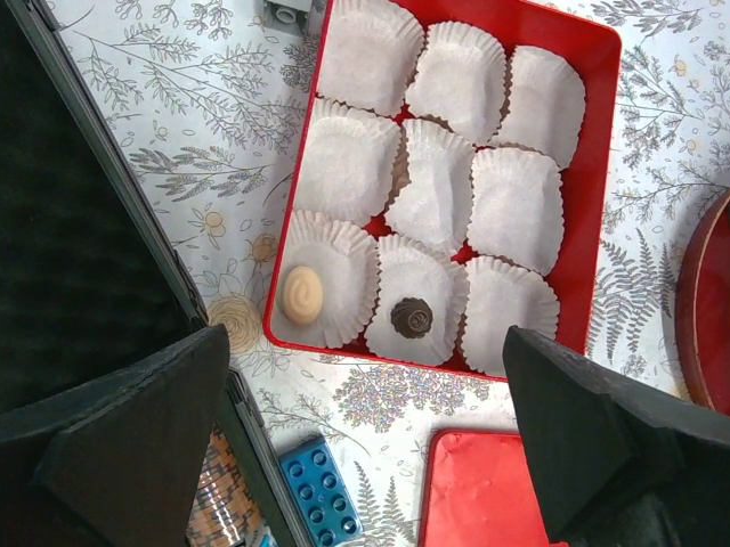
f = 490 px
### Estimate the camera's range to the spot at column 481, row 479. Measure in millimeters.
349 millimeters, roughly.

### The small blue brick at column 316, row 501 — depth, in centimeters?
The small blue brick at column 316, row 501 sits about 30.9 centimeters away.

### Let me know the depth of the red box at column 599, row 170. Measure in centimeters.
Looks like 32.6 centimeters.

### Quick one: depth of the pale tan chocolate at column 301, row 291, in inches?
Maybe 12.6 inches.

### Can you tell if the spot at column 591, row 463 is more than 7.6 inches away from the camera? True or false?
False.

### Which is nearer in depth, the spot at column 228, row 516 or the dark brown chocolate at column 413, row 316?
The spot at column 228, row 516 is the nearer one.

